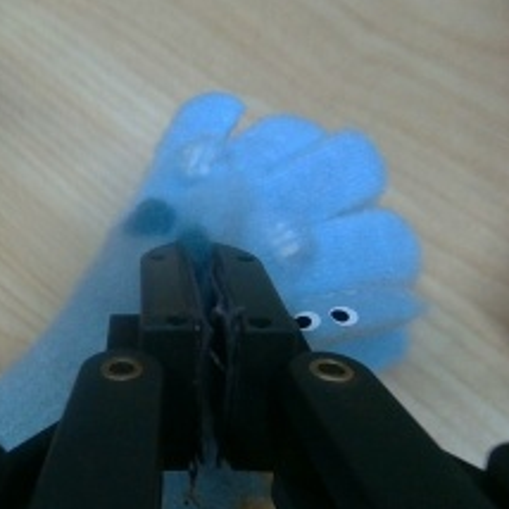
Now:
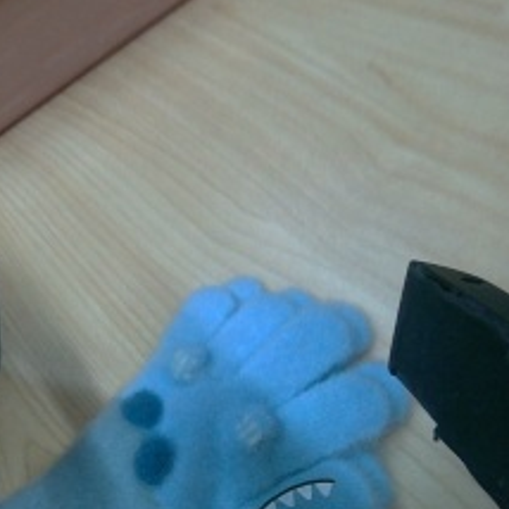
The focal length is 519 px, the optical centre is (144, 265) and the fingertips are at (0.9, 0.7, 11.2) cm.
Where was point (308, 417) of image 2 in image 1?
[342, 245]
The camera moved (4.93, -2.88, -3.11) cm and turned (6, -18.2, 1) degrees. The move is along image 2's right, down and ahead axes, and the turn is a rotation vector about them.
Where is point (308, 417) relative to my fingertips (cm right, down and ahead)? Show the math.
In image 1: (342, 245)
Lens distortion: small
Corrected for the turn = (342, 245) rotated by (-6, 18.2, -1) degrees = (566, 296)
Parallax in x = 566 - 308 = 258 px
Pixels from centre = 566 - 144 = 422 px
Depth = (focal length · move right - pixels from centre · move ahead) / parallax = (519 · 4.93 - 422 · (-3.11)) / 258 = (2558.67 - (-1312.42)) / 258 = 3871.09 / 258 = 15.0 cm
Right of the camera = (x - centre x) · depth / focal length = (308 - 144) · 15.0 / 519 = 4.7 cm
Down from the camera = (y - centre y) · depth / focal length = (417 - 265) · 15.0 / 519 = 4.4 cm
From the fingertips = (right, down, depth) - fingertips = (4.7, 4.4, 15.0) - (0.9, 0.7, 11.2) = (3.8, 3.7, 3.8) cm
Would the fingertips close on that exact spot? no
